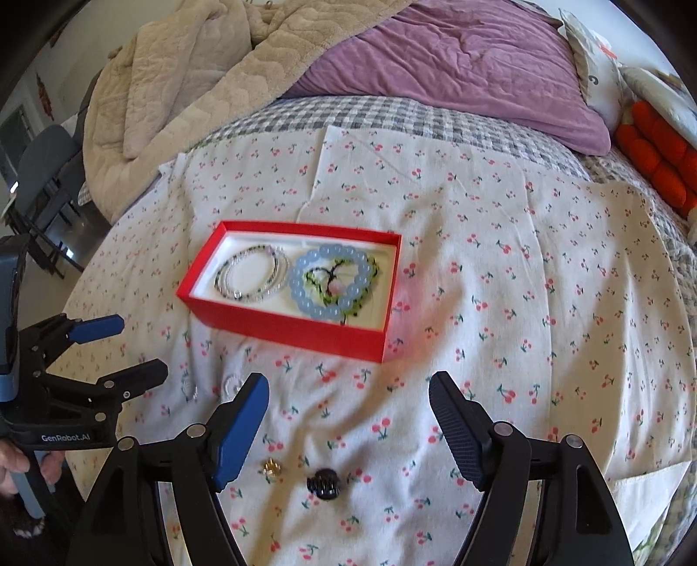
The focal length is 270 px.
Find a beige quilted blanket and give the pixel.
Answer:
[183, 87]

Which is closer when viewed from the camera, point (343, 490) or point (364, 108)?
point (343, 490)

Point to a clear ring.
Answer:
[229,383]

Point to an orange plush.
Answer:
[662, 157]

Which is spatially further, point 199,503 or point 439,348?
point 439,348

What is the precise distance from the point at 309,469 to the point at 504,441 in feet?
0.509

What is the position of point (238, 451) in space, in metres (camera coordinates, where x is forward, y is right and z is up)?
(0.076, -0.037, -0.049)

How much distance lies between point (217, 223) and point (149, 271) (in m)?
0.119

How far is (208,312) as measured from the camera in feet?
0.679

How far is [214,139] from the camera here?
40.5 cm

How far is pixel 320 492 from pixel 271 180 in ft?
1.217

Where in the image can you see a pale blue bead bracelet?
[301, 297]

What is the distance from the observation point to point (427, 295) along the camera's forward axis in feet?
0.775

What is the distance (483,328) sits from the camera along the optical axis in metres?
0.217

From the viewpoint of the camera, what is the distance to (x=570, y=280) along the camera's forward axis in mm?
220

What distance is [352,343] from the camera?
0.623ft

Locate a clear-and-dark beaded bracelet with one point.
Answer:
(223,278)

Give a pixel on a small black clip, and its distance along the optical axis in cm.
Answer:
(323,483), 15.9 cm

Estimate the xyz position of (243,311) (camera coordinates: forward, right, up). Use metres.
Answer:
(0.187, -0.078, -0.003)

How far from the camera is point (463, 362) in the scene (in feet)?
0.664

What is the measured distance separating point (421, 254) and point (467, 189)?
0.421ft

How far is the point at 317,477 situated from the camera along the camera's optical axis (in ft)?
0.536

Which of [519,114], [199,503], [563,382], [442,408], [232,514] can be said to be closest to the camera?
[199,503]
